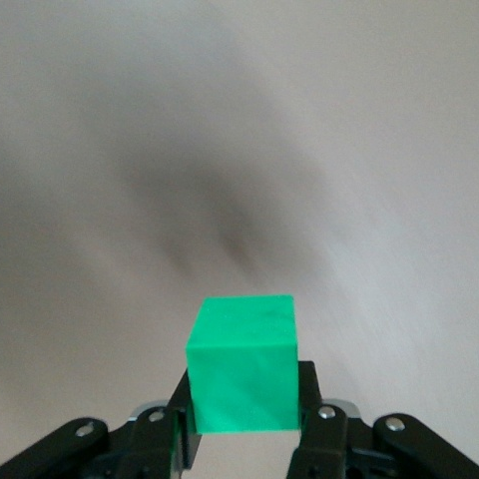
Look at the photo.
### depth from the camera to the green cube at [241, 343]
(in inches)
roughly 5.0 in

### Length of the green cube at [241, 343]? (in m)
roughly 0.050 m

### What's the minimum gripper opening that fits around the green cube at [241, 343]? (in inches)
roughly 1.4 in

